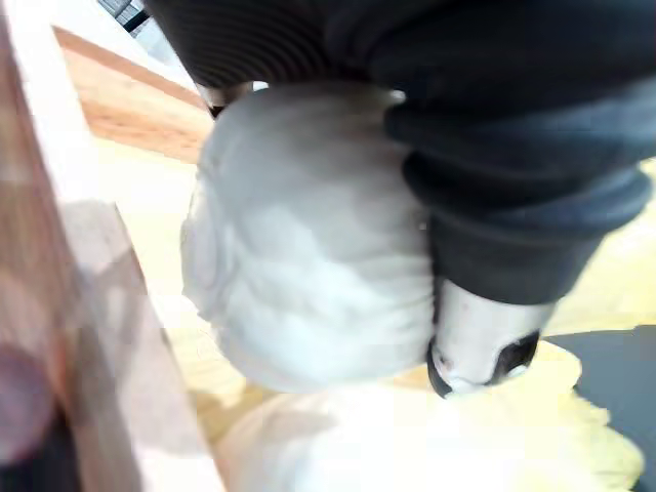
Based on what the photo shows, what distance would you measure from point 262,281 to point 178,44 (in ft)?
0.20

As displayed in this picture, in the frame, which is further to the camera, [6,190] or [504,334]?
[6,190]

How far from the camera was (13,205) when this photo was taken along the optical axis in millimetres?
104

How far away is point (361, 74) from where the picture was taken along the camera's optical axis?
0.08m

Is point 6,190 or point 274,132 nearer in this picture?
point 274,132

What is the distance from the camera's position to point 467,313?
2.97 inches

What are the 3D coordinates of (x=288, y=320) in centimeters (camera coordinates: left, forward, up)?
(1.2, 8.0, -1.7)

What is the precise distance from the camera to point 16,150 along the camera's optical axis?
0.11 meters

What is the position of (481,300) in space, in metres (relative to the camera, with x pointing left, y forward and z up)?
(-0.034, 0.072, -0.011)

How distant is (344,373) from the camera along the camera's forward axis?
0.09 meters

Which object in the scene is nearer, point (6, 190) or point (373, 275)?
point (373, 275)

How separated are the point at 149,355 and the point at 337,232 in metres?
0.07

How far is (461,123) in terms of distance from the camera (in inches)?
1.99

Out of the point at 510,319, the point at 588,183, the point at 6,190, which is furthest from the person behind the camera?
the point at 6,190

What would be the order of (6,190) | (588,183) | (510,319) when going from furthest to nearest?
(6,190)
(510,319)
(588,183)

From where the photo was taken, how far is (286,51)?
72mm

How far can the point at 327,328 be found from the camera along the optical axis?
79 mm

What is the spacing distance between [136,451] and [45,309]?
54mm

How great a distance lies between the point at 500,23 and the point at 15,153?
0.15 m

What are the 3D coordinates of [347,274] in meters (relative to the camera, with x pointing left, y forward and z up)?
(-0.003, 0.074, -0.004)

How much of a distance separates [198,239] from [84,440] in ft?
0.21

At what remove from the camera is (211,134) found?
0.276 feet

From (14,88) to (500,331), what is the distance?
17.6 centimetres
